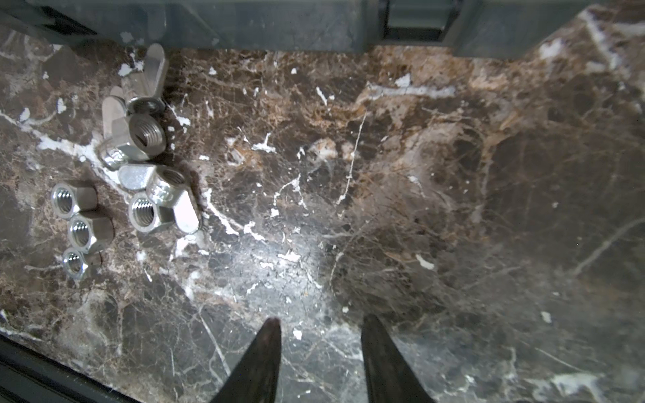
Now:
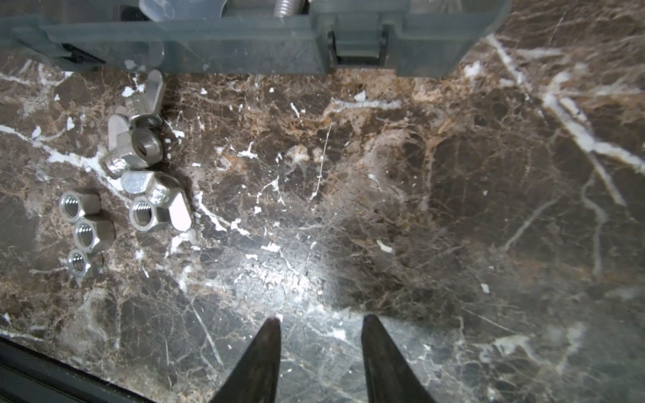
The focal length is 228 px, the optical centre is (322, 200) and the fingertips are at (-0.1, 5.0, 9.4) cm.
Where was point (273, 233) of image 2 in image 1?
[293, 240]
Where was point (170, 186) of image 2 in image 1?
[174, 182]
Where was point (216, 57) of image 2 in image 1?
[228, 30]
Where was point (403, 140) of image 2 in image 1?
[454, 137]
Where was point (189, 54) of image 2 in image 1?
[197, 26]
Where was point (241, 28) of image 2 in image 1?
out of view
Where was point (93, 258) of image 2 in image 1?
[91, 257]
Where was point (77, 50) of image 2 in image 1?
[65, 18]
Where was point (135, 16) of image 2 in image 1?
out of view
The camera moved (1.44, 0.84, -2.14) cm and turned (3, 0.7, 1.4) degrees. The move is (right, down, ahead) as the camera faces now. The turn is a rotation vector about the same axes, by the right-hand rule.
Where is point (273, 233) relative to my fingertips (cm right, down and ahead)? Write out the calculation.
In image 1: (293, 240)
Lens distortion: small
Corrected for the turn = (293, 240) rotated by (-3, -0.7, -1.4) degrees = (291, 253)
Shift in y = 253 - 233 = 20 px
Pixels from centre = 253 - 200 = 53 px
Depth = (focal length * move down - pixels from centre * move ahead) / shift = (228 * 0.84 - 53 * (-2.14)) / 20 = (191.52 - (-113.42)) / 20 = 304.94 / 20 = 15.2 cm
Right of the camera = (x - centre x) * depth / focal length = (273 - 322) * 15.2 / 228 = -3.3 cm
Down from the camera = (y - centre y) * depth / focal length = (233 - 200) * 15.2 / 228 = 2.2 cm
Offset = (right, down, depth) - fingertips = (-3.3, 2.2, 15.2) - (-0.1, 5.0, 9.4) = (-3.2, -2.8, 5.8) cm
Between the fingers? no
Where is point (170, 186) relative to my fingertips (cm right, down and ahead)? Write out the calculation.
In image 1: (174, 182)
Lens distortion: small
Corrected for the turn = (174, 182) rotated by (-3, -0.7, -1.4) degrees = (170, 198)
Shift in y = 198 - 186 = 12 px
Pixels from centre = 198 - 200 = -2 px
Depth = (focal length * move down - pixels from centre * move ahead) / shift = (228 * 0.84 - (-2) * (-2.14)) / 12 = (191.52 - 4.28) / 12 = 187.24 / 12 = 15.6 cm
Right of the camera = (x - centre x) * depth / focal length = (170 - 322) * 15.6 / 228 = -10.4 cm
Down from the camera = (y - centre y) * depth / focal length = (186 - 200) * 15.6 / 228 = -1.0 cm
Offset = (right, down, depth) - fingertips = (-10.4, -1.0, 15.6) - (-0.1, 5.0, 9.4) = (-10.3, -6.0, 6.2) cm
Between the fingers? no
